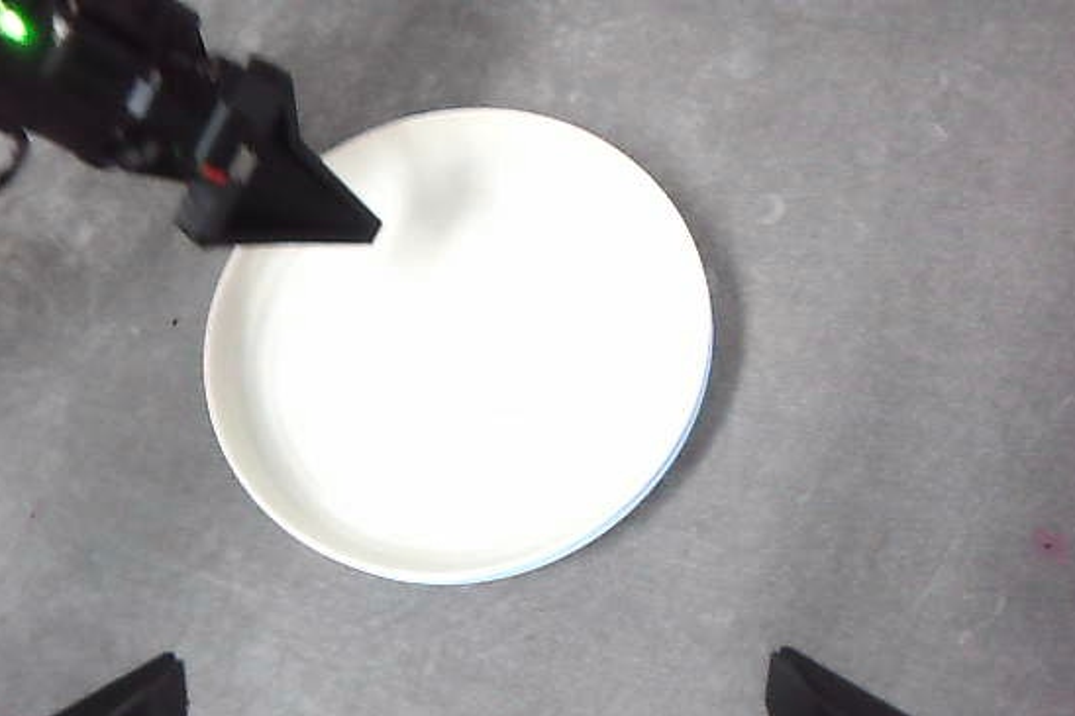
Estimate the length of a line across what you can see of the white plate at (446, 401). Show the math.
Actual span ≈ 20.6 cm
Opposite edges: (288, 530), (637, 167)
Span in pixels = √((637 − 288)² + (530 − 167)²) = 504 px
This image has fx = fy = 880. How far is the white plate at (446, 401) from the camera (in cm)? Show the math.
Depth = focal length × actual span / span in pixels = 880 × 20.6 / 504 = 36.0 cm
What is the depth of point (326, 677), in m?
0.351
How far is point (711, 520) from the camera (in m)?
0.338
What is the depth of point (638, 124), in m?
0.406
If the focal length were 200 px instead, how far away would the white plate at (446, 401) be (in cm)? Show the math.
Depth = focal length × actual span / span in pixels = 200 × 20.6 / 504 = 8.2 cm
